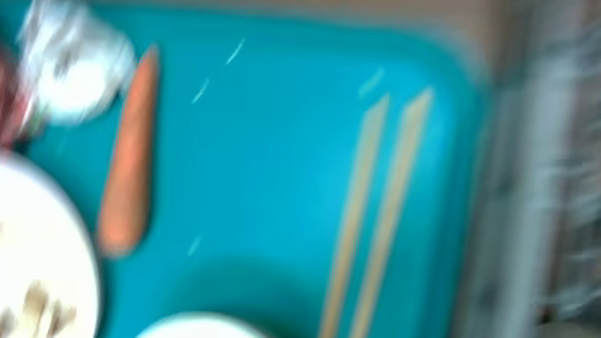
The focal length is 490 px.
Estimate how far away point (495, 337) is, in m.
0.204
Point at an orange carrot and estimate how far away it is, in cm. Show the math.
Pixel: (123, 208)
Edges: (118, 255), (147, 50)
Size in the image = √((147 − 118)² + (255 − 50)²) = 207 px
True size ≈ 13.2 cm
Depth = focal length × true size ÷ size in the image = 490 × 13.2 ÷ 207 = 31.2 cm
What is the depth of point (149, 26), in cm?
31.5
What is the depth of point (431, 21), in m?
0.283
